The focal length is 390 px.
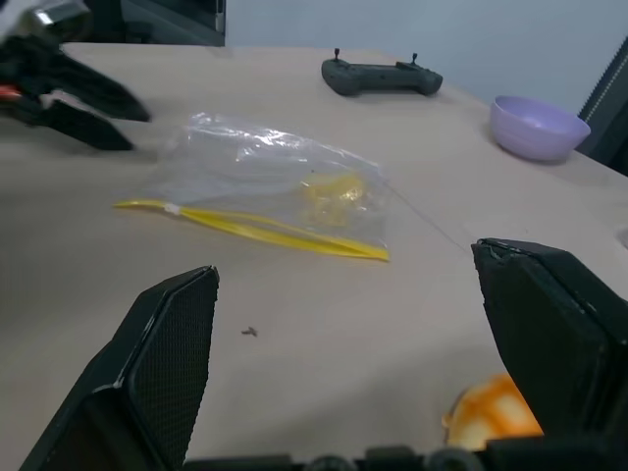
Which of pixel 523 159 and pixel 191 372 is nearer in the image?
pixel 191 372

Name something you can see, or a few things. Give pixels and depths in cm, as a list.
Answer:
- bun [490, 417]: 19.6 cm

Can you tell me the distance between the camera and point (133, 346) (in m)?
0.064

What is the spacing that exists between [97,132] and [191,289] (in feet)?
1.064

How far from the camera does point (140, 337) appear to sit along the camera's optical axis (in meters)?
0.066

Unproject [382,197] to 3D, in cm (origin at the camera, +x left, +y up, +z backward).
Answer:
(-6.8, 3.6, -37.7)

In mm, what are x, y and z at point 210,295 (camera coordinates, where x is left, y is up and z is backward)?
(25, -15, -97)

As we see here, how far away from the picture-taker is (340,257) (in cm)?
30.3

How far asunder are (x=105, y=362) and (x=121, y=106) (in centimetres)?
31.5

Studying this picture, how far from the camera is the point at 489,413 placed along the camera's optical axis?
0.647 ft

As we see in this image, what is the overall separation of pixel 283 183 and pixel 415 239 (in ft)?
0.426

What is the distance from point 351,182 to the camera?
38.6 centimetres

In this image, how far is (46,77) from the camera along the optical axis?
0.297 m

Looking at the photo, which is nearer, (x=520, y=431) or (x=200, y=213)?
(x=520, y=431)

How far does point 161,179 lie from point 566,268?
0.319 metres

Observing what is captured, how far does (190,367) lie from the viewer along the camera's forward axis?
0.263 ft

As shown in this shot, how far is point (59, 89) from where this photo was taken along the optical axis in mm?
303
